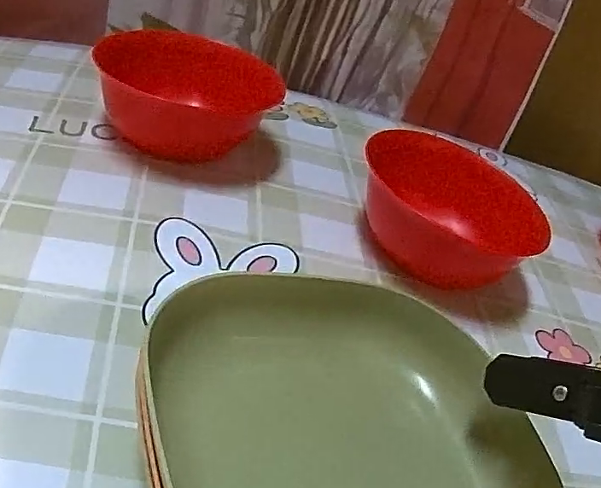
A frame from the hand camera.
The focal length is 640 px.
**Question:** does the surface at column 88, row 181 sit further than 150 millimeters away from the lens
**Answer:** yes

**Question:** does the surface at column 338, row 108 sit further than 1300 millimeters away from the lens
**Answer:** no

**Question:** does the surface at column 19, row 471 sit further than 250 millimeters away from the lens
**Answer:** no

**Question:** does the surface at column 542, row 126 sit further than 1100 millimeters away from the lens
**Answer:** no

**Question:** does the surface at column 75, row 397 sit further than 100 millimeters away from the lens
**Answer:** yes

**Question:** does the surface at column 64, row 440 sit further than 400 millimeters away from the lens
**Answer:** no

